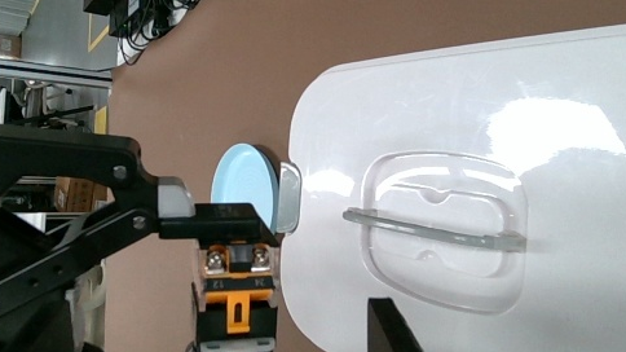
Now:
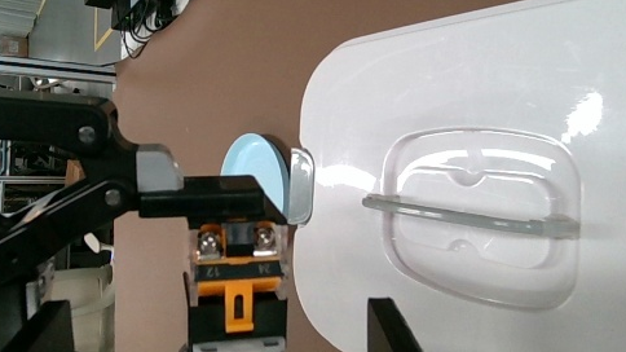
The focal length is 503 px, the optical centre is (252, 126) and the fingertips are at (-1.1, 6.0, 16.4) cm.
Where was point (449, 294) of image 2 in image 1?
[416, 298]
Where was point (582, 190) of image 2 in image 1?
[529, 210]
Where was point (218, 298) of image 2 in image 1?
[221, 305]
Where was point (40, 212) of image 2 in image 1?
[80, 234]
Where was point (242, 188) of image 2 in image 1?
[243, 215]
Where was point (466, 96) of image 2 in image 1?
[435, 123]
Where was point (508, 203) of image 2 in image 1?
[469, 220]
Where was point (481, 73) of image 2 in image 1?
[449, 104]
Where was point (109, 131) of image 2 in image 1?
[137, 169]
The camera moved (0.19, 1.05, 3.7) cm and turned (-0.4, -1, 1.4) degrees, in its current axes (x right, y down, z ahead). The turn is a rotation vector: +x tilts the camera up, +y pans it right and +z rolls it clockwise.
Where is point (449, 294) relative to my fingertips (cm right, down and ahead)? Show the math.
Match in image 1: (416, 298)
Lens distortion: small
With the camera's turn undone = (416, 298) rotated by (0.4, 1, -1.4) degrees = (430, 291)
Disparity in x = 430 - 449 = -19 px
Pixels from centre = 430 - 252 = 178 px
Depth = (focal length * move right - pixels from centre * move ahead) / disparity = (503 * 0.19 - 178 * 3.7) / (-19) = (95.57 - 658.6) / (-19) = -563.03 / (-19) = 29.6 cm
Right of the camera: about 11.7 cm
Down from the camera: about 10.0 cm
From the fingertips = (right, down, depth) - fingertips = (11.7, 10.0, 29.6) - (-1.1, 6.0, 16.4) = (12.8, 4.0, 13.2) cm
Would the fingertips close on that exact spot? no
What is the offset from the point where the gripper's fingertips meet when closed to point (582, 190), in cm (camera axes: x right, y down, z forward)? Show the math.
Match in image 1: (529, 210)
Lens distortion: small
With the camera's turn undone = (529, 210) rotated by (0.4, 1, -1.4) degrees = (542, 200)
Disparity in x = 542 - 582 = -40 px
Pixels from centre = 542 - 252 = 290 px
Depth = (focal length * move right - pixels from centre * move ahead) / disparity = (503 * 0.19 - 290 * 3.7) / (-40) = (95.57 - 1073) / (-40) = -977.43 / (-40) = 24.4 cm
Right of the camera: about 16.2 cm
Down from the camera: about 3.2 cm
From the fingertips = (right, down, depth) - fingertips = (16.2, 3.2, 24.4) - (-1.1, 6.0, 16.4) = (17.3, -2.8, 8.0) cm
Would the fingertips close on that exact spot? no
